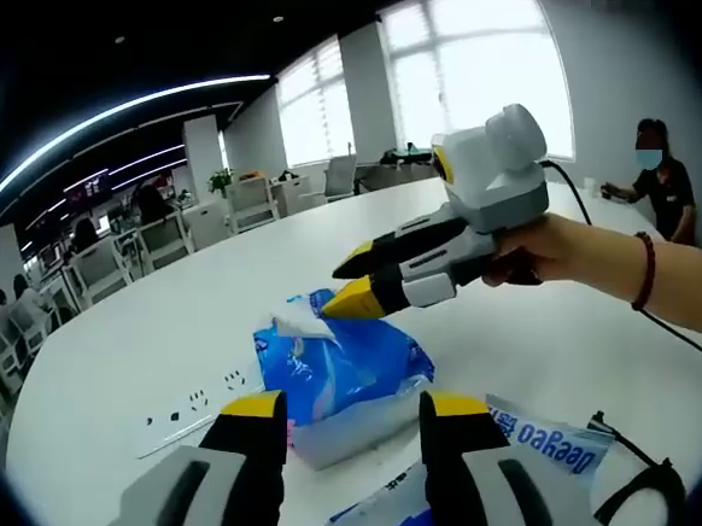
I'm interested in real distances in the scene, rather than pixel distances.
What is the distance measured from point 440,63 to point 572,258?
2497 mm

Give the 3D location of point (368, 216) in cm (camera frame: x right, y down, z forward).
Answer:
(4.8, -12.9, 69.8)

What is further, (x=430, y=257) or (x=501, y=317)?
(x=501, y=317)

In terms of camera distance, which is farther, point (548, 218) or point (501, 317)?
point (501, 317)

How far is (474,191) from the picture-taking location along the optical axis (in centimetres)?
14.0

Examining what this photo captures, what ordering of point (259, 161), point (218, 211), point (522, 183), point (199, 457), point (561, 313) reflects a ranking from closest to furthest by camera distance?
point (199, 457)
point (522, 183)
point (561, 313)
point (218, 211)
point (259, 161)

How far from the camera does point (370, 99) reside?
2.487 meters

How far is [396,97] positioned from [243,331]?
2757mm

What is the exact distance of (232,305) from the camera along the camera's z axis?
348 millimetres

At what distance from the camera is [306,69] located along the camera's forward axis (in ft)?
10.382

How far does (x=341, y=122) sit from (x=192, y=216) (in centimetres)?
226.1

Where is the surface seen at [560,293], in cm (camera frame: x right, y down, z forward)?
(26.9, 3.6, 24.5)

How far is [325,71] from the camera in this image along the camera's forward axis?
2915 millimetres

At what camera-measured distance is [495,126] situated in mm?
123

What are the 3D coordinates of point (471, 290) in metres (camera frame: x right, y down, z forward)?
(0.151, 0.033, 0.295)

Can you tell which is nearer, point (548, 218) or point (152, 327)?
point (548, 218)

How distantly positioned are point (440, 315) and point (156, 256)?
2.701m

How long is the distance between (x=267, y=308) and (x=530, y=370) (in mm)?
315

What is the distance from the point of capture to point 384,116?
244.6 cm

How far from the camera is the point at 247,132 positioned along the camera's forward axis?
5028mm

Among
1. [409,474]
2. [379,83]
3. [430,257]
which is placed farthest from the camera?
[379,83]

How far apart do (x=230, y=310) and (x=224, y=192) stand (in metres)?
2.849

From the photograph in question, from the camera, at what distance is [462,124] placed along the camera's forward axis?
1.837m
